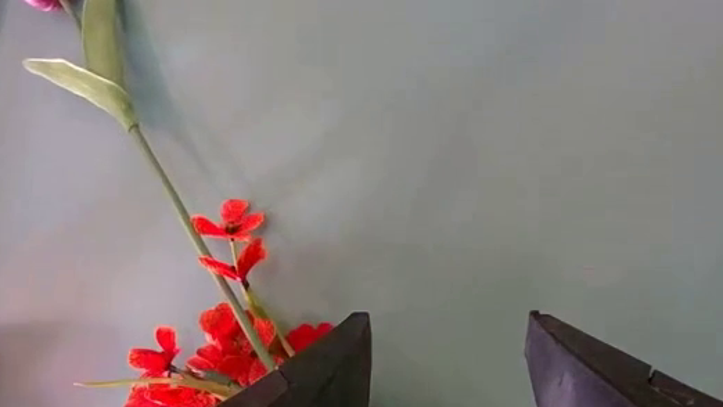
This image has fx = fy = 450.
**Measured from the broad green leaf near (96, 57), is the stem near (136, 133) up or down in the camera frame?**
down

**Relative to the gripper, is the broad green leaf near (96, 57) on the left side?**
yes

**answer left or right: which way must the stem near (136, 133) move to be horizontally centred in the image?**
right

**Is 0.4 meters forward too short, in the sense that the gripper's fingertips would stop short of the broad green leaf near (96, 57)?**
no

